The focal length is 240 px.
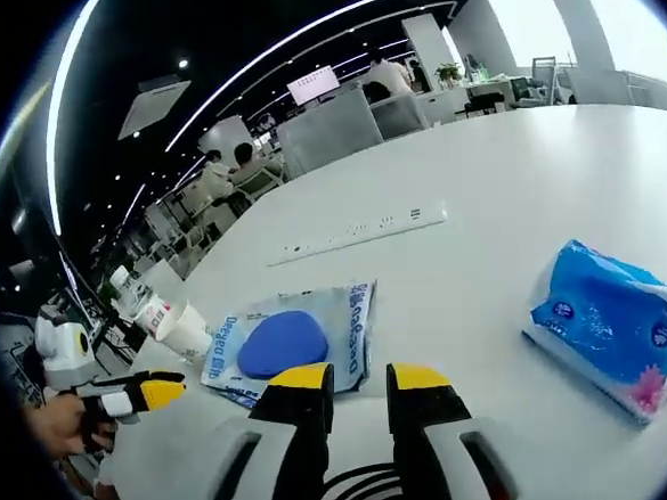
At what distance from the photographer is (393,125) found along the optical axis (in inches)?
58.29

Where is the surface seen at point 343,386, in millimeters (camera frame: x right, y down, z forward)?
(6, 106, 166)

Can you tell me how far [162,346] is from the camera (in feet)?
1.335

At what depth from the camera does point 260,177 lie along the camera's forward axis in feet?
8.902

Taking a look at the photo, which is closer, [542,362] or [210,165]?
[542,362]

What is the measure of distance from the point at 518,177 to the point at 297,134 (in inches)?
39.14

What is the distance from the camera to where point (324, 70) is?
265.6cm

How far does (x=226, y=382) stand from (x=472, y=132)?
0.753 meters

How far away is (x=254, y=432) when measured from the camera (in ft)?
0.189

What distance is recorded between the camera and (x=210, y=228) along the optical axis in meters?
4.674

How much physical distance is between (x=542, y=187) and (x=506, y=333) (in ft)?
0.783

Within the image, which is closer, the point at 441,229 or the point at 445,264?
the point at 445,264

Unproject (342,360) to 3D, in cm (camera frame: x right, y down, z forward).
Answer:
(0.6, 9.3, 18.8)

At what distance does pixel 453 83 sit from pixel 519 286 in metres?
3.482

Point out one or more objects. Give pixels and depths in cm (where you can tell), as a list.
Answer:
- packet (290, 342): 22.7 cm
- cup (186, 328): 23.8 cm
- tissue pack (623, 327)
- white power strip (359, 229): 37.5 cm
- cable coil (351, 492)

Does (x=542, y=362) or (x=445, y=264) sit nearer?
(x=542, y=362)

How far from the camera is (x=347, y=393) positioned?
16.9 cm

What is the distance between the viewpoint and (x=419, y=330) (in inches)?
7.29
